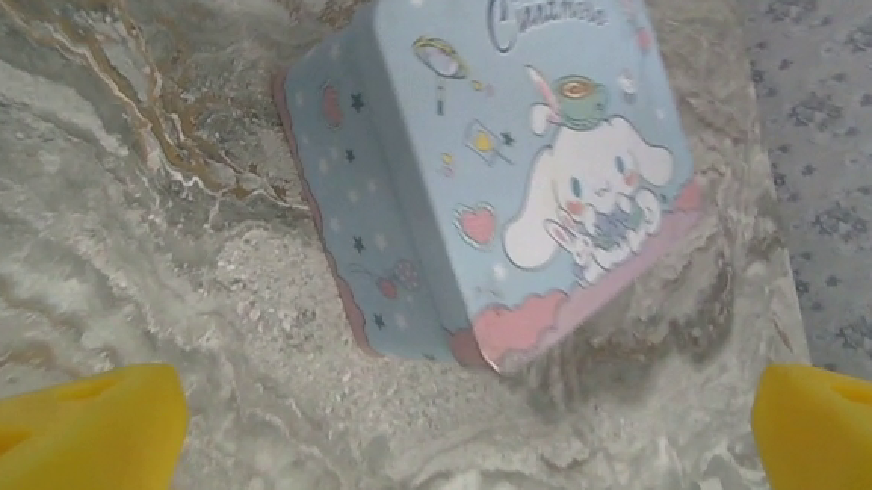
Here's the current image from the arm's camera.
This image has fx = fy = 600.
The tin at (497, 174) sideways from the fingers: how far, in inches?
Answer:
0.4 inches to the right
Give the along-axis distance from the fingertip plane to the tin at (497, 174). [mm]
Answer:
113 millimetres
